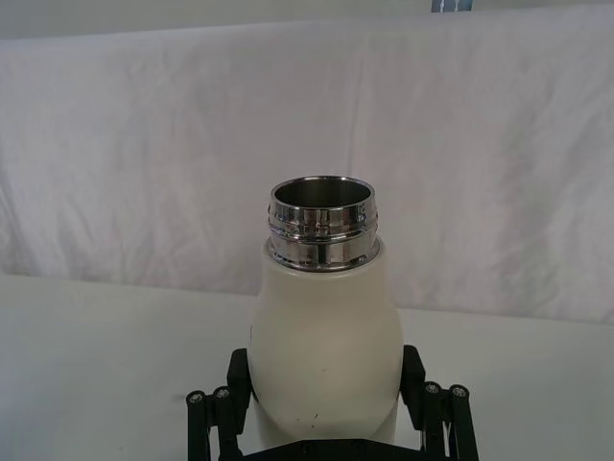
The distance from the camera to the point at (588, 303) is 466 mm.
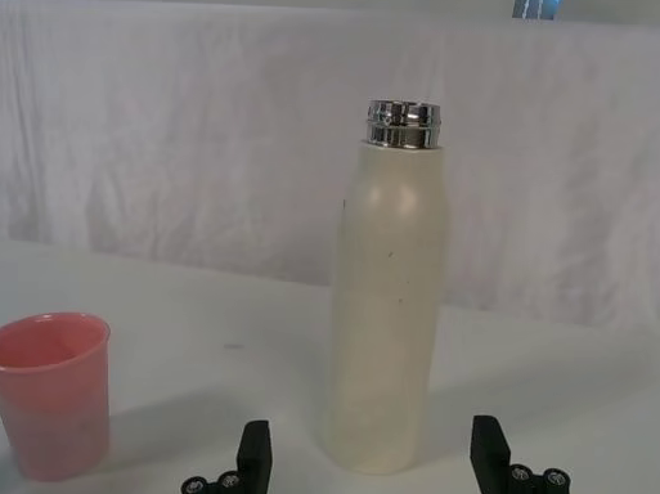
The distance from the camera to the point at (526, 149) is 561 mm.
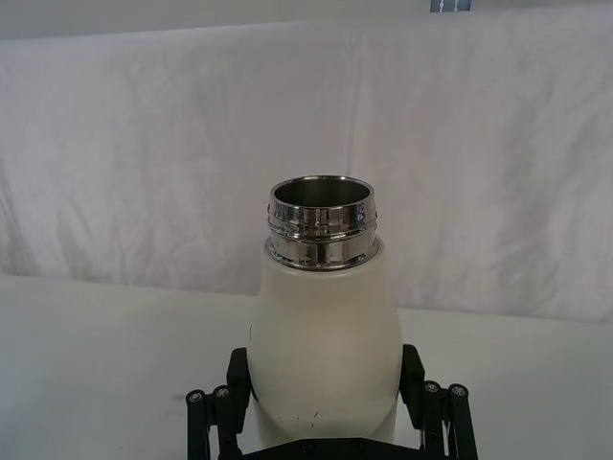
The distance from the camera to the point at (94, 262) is 595 mm.
